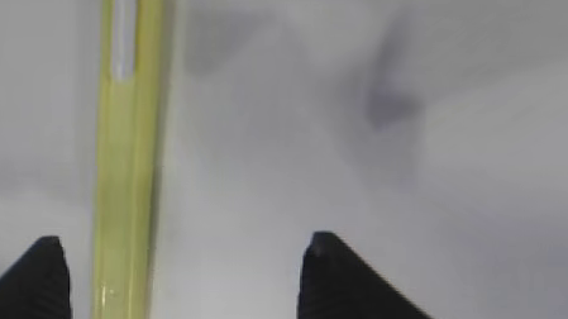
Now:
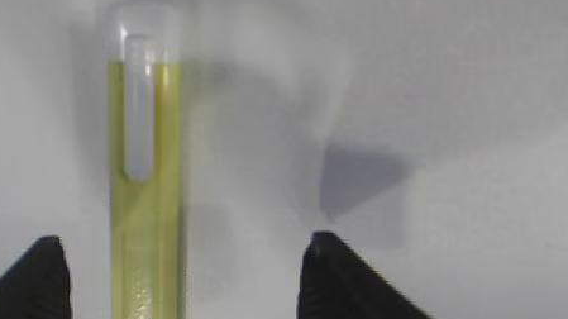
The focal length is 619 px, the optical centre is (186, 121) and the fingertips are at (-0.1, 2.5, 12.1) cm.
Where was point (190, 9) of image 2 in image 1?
out of view
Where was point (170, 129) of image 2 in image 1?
[149, 38]
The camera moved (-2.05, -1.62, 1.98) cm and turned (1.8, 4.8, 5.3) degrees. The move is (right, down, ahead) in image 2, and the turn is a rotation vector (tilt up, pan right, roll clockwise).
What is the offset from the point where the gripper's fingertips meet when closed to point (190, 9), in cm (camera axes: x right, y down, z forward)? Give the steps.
In image 1: out of view, so can't triangulate
Depth ~ 13.3 cm
Right of the camera = (x - centre x) * depth / focal length = (190 - 186) * 13.3 / 619 = 0.1 cm
Down from the camera = (y - centre y) * depth / focal length = (9 - 121) * 13.3 / 619 = -2.4 cm
From the fingertips = (right, down, depth) - fingertips = (0.1, -2.4, 13.3) - (-0.1, 2.5, 12.1) = (0.2, -4.9, 1.2) cm
Between the fingers? no
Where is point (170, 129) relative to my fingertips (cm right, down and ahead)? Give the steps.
In image 1: (149, 38)
Lens distortion: small
Without the rotation = (149, 38) rotated by (-1.8, -4.8, -5.3) degrees = (90, 63)
Parallax in x = 90 - 170 = -80 px
Pixels from centre = 90 - 186 = -96 px
Depth = (focal length * move right - pixels from centre * move ahead) / parallax = (619 * (-2.05) - (-96) * 1.98) / (-80) = (-1268.95 - (-190.08)) / (-80) = -1078.87 / (-80) = 13.5 cm
Right of the camera = (x - centre x) * depth / focal length = (170 - 186) * 13.5 / 619 = -0.3 cm
Down from the camera = (y - centre y) * depth / focal length = (129 - 121) * 13.5 / 619 = 0.2 cm
From the fingertips = (right, down, depth) - fingertips = (-0.3, 0.2, 13.5) - (-0.1, 2.5, 12.1) = (-0.2, -2.3, 1.4) cm
Between the fingers? no
